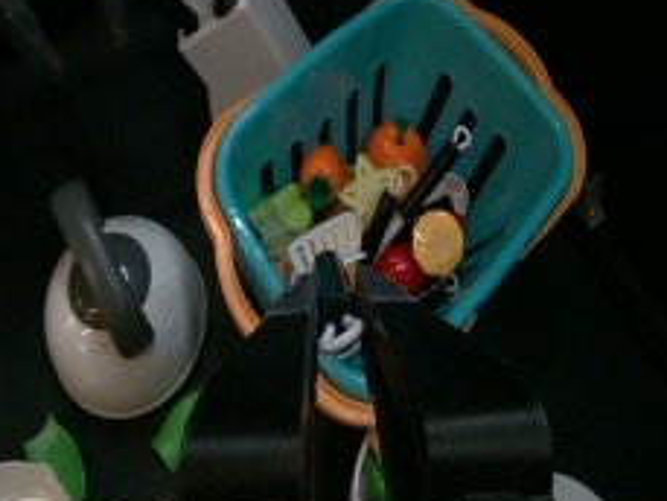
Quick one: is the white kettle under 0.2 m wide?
yep
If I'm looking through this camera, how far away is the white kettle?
0.286 m
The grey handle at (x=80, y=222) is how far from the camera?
0.276 m
